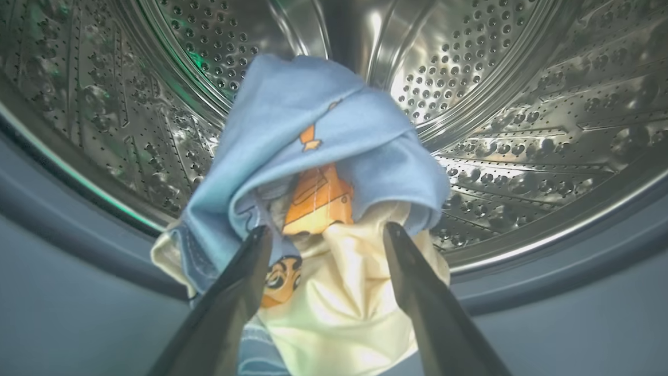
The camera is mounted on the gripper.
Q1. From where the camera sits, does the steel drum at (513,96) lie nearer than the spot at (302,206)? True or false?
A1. false

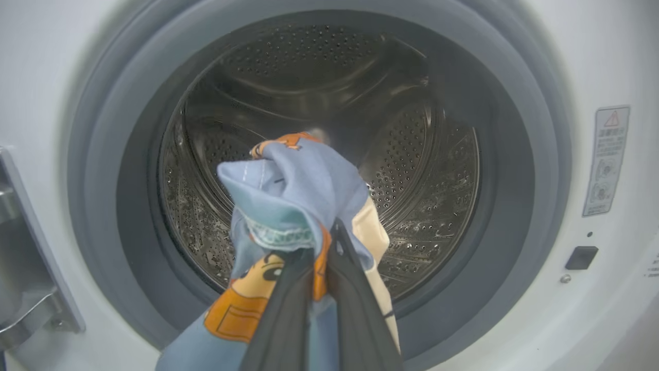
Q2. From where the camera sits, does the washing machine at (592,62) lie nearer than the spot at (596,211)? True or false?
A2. true

